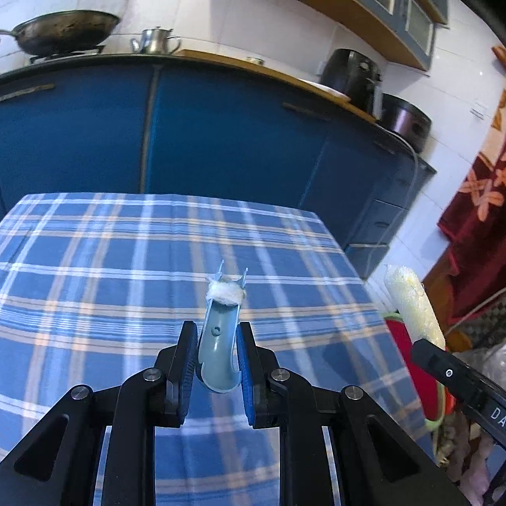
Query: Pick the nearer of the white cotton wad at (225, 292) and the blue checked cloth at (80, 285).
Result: white cotton wad
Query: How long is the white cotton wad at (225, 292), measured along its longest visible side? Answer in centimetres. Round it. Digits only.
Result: 2
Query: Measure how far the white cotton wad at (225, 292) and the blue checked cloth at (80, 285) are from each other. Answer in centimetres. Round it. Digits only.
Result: 17
